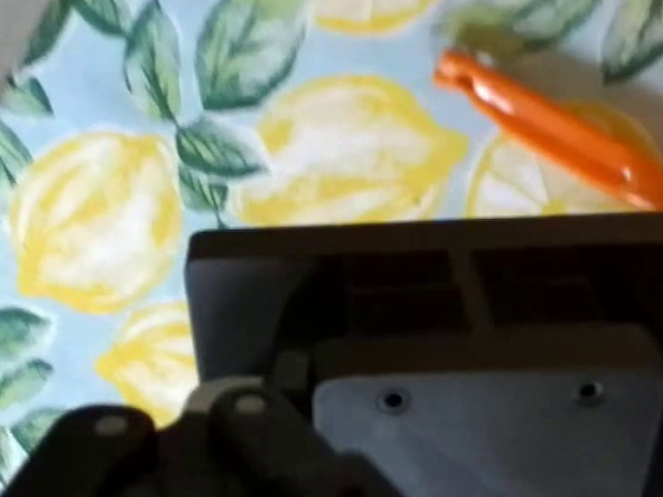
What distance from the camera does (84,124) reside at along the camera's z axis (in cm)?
34.1

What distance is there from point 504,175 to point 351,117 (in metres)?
0.060

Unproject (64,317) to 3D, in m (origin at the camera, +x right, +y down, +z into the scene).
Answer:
(-0.115, 0.030, 0.368)

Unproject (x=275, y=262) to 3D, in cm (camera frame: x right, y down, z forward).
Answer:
(-1.0, 0.2, 15.9)

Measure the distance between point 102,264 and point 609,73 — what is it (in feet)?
0.687

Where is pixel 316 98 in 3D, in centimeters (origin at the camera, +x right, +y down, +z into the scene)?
(-0.6, -5.5, 32.1)

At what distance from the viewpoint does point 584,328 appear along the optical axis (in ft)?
0.468

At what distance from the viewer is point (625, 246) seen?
159 mm

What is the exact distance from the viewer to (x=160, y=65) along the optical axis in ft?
1.077

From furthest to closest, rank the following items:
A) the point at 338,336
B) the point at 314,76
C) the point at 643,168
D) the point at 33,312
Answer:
1. the point at 33,312
2. the point at 314,76
3. the point at 643,168
4. the point at 338,336

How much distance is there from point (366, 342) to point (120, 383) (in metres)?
0.257

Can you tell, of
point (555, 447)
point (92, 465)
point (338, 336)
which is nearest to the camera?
point (92, 465)

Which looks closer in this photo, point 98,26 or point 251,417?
point 251,417

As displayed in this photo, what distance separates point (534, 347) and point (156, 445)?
6.1 cm

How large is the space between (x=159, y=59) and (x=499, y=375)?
0.766ft

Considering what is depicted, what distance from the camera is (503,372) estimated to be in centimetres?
13.3

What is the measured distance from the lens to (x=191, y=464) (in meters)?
0.117

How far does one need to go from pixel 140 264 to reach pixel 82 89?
0.074m

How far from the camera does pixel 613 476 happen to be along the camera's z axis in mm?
141

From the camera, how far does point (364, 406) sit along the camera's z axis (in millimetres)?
134

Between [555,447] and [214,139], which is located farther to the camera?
[214,139]

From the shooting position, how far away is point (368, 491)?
96 mm
